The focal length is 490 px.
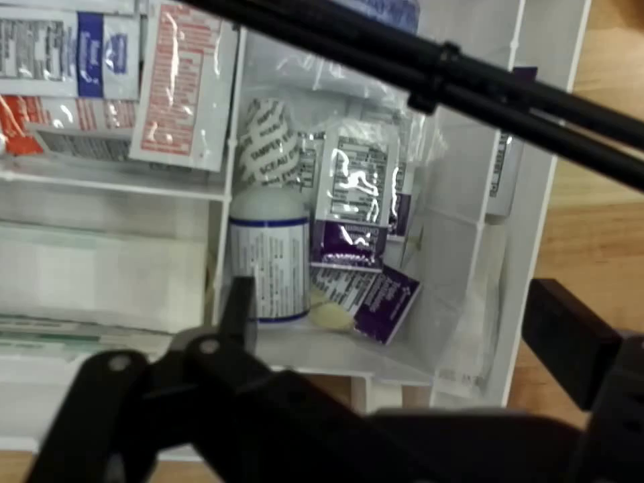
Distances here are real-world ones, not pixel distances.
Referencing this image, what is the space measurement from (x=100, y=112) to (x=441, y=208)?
0.490 ft

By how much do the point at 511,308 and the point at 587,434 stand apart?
0.472ft

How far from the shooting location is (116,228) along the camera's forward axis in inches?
8.18

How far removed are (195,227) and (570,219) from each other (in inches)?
7.24

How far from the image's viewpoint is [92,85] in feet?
0.639

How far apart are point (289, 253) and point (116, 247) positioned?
0.072m

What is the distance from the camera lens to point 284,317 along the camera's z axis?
8.18 inches

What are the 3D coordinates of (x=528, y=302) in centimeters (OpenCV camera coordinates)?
(6.6, 2.0, 16.2)

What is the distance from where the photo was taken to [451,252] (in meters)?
0.207

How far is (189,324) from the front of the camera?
8.25 inches

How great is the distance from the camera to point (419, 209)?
9.17 inches

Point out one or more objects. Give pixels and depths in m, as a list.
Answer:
- stiffer-looking bottle (268, 268): 0.200 m

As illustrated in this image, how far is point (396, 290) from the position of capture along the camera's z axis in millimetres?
229

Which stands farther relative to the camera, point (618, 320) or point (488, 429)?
point (618, 320)

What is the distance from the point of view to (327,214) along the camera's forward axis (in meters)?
0.219

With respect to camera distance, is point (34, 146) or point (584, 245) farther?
point (584, 245)

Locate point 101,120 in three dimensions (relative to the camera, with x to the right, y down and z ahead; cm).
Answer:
(-9.1, -5.0, 19.9)

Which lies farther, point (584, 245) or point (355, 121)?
point (584, 245)
